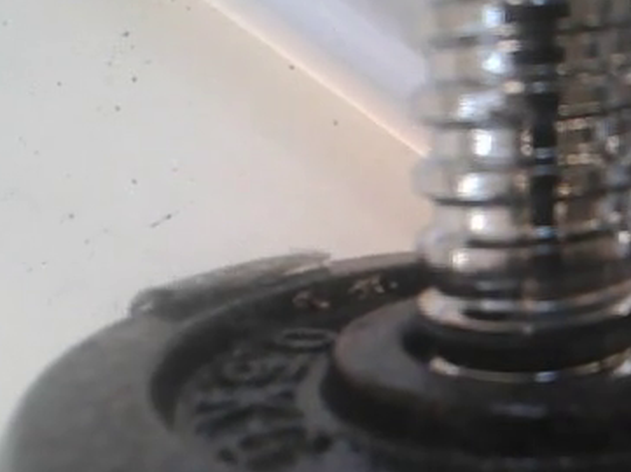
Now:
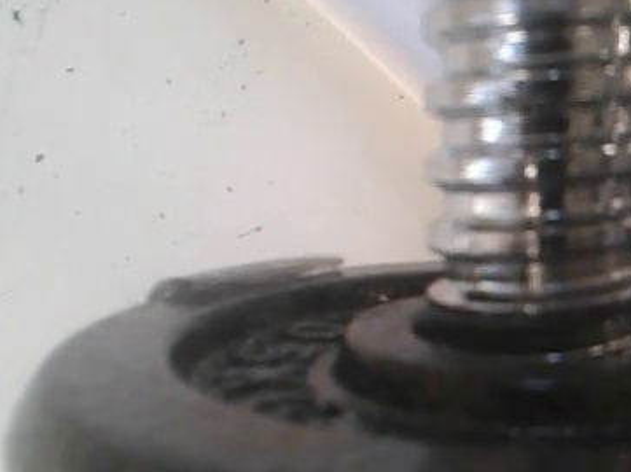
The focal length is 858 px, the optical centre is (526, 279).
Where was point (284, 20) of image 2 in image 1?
[164, 7]
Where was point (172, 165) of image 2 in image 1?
[73, 165]
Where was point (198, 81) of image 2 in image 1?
[88, 78]
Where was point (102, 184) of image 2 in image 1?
[7, 192]
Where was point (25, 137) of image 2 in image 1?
out of view
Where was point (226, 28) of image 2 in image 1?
[108, 23]
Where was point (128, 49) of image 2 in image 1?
[14, 56]
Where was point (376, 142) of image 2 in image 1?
[274, 116]
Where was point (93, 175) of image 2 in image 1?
out of view
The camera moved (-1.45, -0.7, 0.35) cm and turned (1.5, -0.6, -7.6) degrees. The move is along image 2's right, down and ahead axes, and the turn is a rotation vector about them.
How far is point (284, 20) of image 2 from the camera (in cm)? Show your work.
Match in image 1: (164, 7)
Lens distortion: small
Without the rotation = (164, 7) rotated by (-1.5, 0.6, 7.6) degrees = (215, -12)
Parallax in x = 215 − 284 = -69 px
Pixels from centre = 215 − 526 = -311 px
Depth = (focal length × move right − pixels from centre × move ahead) / parallax = (858 × (-1.45) − (-311) × 0.35) / (-69) = (-1244.1 − (-108.85)) / (-69) = -1135.25 / (-69) = 16.5 cm
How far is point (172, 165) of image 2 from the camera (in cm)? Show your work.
Match in image 1: (73, 165)
Lens distortion: small
Without the rotation = (73, 165) rotated by (-1.5, 0.6, 7.6) degrees = (104, 131)
Parallax in x = 104 − 172 = -68 px
Pixels from centre = 104 − 526 = -422 px
Depth = (focal length × move right − pixels from centre × move ahead) / parallax = (858 × (-1.45) − (-422) × 0.35) / (-68) = (-1244.1 − (-147.7)) / (-68) = -1096.4 / (-68) = 16.1 cm
